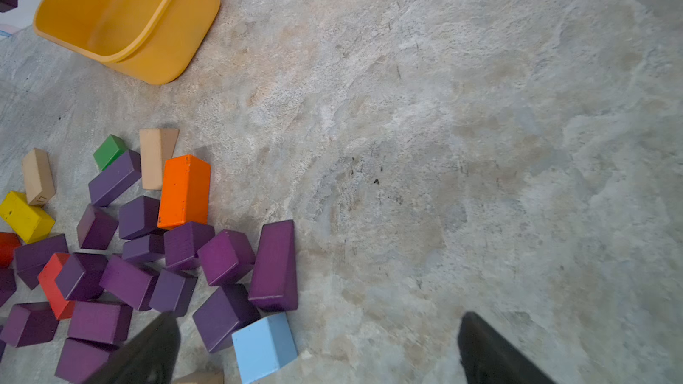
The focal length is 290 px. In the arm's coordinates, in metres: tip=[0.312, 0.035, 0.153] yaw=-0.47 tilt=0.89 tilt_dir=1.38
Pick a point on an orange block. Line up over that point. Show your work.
Orange block: pixel (186, 179)
Where the gripper would land: (385, 305)
Gap right in the image ≈ -0.182 m
Gap up in the image ≈ 0.103 m
Image right, in the arm's axes = (cos(yaw), sin(yaw)) = (cos(-0.47), sin(-0.47)) = (0.892, -0.453)
Image up, in the arm's axes = (-sin(yaw), cos(yaw)) = (0.453, 0.892)
Move = gap right × image right + gap up × image up = -0.182 × (0.892, -0.453) + 0.103 × (0.453, 0.892) = (-0.116, 0.174) m
New position = tip + move = (0.312, 0.035) + (-0.116, 0.174) = (0.196, 0.209) m
Distance to move = √((-0.116)² + 0.174²) = 0.209 m
Lined up already (within 0.02 m)? 0.209 ≥ 0.02, so no
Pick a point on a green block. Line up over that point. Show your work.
Green block: pixel (112, 147)
Where the gripper would land: (385, 305)
Gap right in the image ≈ -0.319 m
Gap up in the image ≈ 0.159 m
Image right, in the arm's axes = (cos(yaw), sin(yaw)) = (cos(-0.47), sin(-0.47)) = (0.892, -0.453)
Image up, in the arm's axes = (-sin(yaw), cos(yaw)) = (0.453, 0.892)
Move = gap right × image right + gap up × image up = -0.319 × (0.892, -0.453) + 0.159 × (0.453, 0.892) = (-0.213, 0.286) m
New position = tip + move = (0.312, 0.035) + (-0.213, 0.286) = (0.099, 0.321) m
Distance to move = √((-0.213)² + 0.286²) = 0.357 m
Lined up already (within 0.02 m)? 0.357 ≥ 0.02, so no
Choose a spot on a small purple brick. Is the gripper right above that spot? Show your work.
Small purple brick: pixel (226, 312)
Where the gripper would land: (385, 305)
Gap right in the image ≈ -0.120 m
Gap up in the image ≈ -0.006 m
Image right, in the arm's axes = (cos(yaw), sin(yaw)) = (cos(-0.47), sin(-0.47)) = (0.892, -0.453)
Image up, in the arm's axes = (-sin(yaw), cos(yaw)) = (0.453, 0.892)
Move = gap right × image right + gap up × image up = -0.120 × (0.892, -0.453) + (-0.006) × (0.453, 0.892) = (-0.110, 0.049) m
New position = tip + move = (0.312, 0.035) + (-0.110, 0.049) = (0.202, 0.084) m
Distance to move = √((-0.110)² + 0.049²) = 0.120 m
Lined up (within 0.02 m)? 0.120 ≥ 0.02, so no
